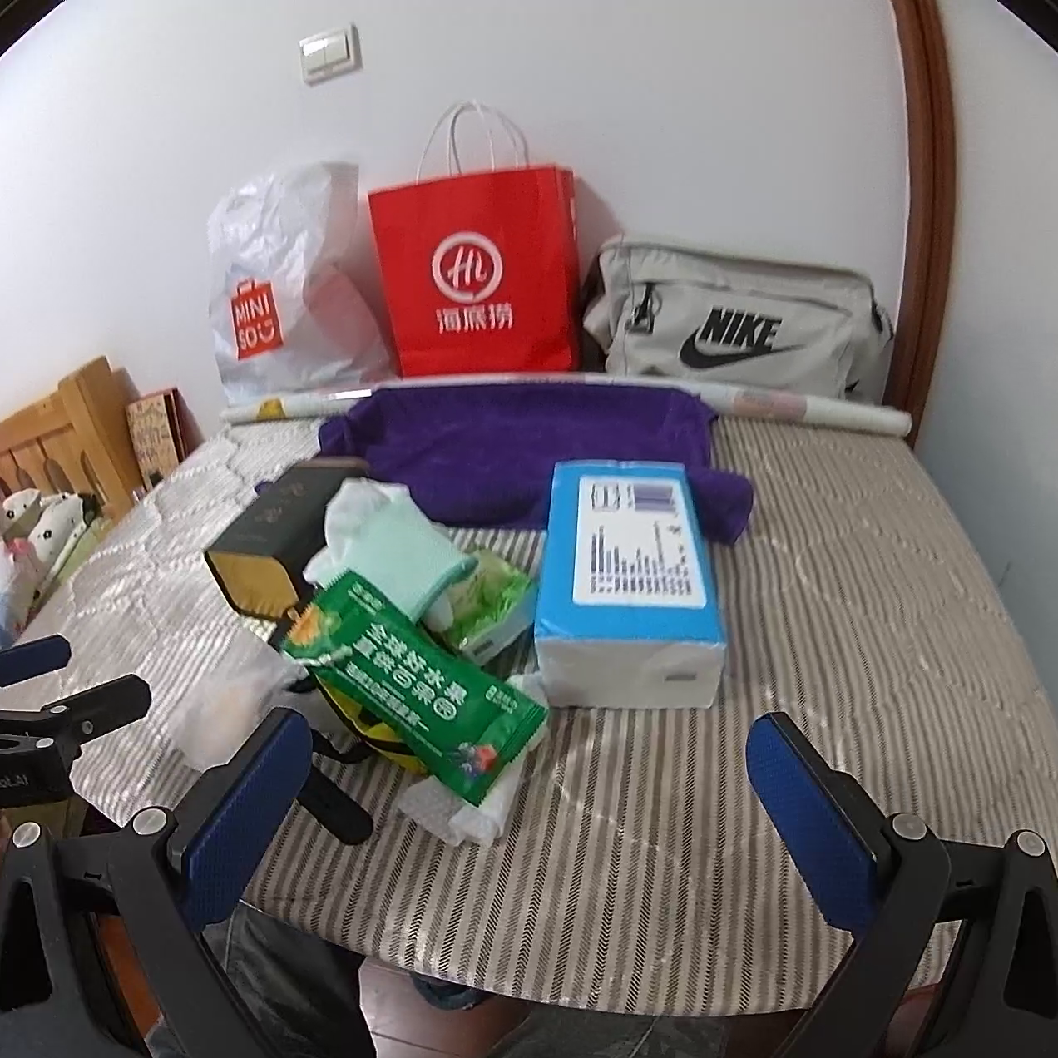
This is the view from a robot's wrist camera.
Give your best guess for how wide the blue box at 627,629 is. Around 8.7 cm, I'd say.
Could you estimate how far the crinkled white plastic bag at 290,320 is from the camera? Roughly 52.7 cm from the viewpoint.
the depth at the blue box at 627,629? It's 22.6 cm away.
